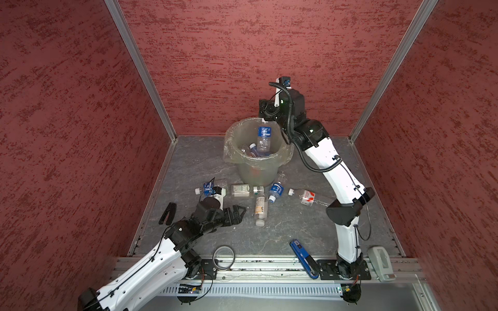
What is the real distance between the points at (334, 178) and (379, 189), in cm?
69.4
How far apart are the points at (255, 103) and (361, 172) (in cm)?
73.0
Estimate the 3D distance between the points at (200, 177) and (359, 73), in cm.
98.5
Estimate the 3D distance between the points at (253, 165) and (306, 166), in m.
0.332
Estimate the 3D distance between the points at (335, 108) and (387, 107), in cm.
25.0
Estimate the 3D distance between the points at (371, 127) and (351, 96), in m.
0.222
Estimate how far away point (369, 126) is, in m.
1.105
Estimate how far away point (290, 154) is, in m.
0.833
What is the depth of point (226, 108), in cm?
109.5
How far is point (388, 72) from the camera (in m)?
0.903
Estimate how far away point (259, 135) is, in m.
0.890
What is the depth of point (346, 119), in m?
1.166
